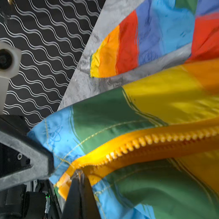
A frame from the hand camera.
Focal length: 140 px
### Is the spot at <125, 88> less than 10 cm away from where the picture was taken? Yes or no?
No.

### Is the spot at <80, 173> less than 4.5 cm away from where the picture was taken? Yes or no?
No.

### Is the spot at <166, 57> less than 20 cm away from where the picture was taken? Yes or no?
No.

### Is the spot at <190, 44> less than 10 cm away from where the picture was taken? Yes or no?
No.

